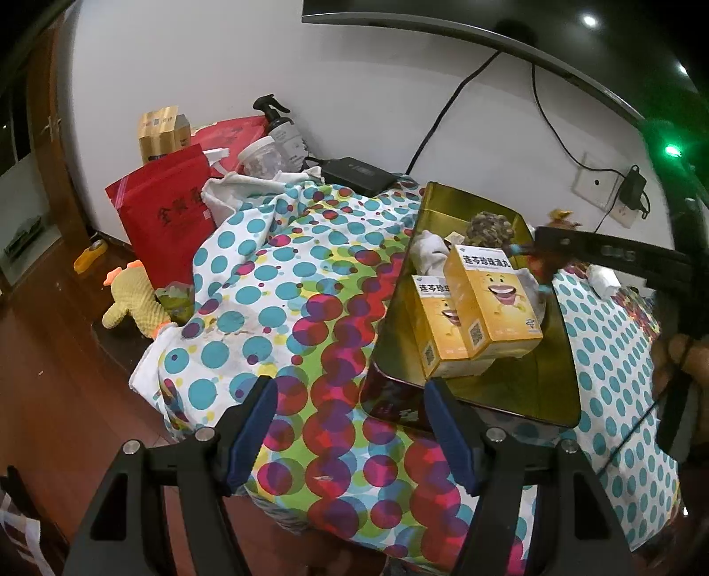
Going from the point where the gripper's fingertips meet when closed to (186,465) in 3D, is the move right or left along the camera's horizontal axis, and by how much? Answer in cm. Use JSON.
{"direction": "left", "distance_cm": 4.5}

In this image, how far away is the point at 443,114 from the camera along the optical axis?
351 millimetres

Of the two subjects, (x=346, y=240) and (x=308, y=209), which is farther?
(x=308, y=209)

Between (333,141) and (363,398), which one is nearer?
(363,398)

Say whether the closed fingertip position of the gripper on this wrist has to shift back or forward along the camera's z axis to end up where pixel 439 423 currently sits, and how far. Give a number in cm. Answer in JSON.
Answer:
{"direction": "back", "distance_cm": 3.9}

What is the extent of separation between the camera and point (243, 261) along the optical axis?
0.974ft

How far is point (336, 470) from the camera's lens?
148 millimetres

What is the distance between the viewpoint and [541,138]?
1.026 ft

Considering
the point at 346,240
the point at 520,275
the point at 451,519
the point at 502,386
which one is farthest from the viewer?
the point at 346,240

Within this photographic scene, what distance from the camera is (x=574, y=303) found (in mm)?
295

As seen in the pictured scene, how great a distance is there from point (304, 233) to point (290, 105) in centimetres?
34.4

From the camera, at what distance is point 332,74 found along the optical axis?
0.370 meters

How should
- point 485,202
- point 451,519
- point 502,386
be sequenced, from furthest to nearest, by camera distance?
point 485,202, point 502,386, point 451,519

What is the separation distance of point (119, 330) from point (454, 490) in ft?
1.729

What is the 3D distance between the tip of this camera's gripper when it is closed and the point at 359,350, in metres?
0.085

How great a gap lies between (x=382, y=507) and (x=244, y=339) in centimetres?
16.2

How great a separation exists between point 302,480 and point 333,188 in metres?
0.393

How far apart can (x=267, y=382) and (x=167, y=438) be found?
82.7 cm

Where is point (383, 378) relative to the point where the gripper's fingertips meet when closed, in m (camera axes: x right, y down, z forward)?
(0.018, 0.003, 0.008)

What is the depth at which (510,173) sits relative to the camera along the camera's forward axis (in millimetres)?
383

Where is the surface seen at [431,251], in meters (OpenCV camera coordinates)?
(0.077, -0.051, 0.246)

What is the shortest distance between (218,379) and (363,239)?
0.226 metres

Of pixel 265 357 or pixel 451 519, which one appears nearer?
pixel 451 519

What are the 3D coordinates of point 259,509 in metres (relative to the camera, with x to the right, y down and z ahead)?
(-0.237, 0.535, 0.537)

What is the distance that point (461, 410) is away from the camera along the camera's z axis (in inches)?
3.38

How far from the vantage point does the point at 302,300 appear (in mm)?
245

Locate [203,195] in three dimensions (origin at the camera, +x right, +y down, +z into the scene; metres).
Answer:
(-0.206, -0.156, 0.322)
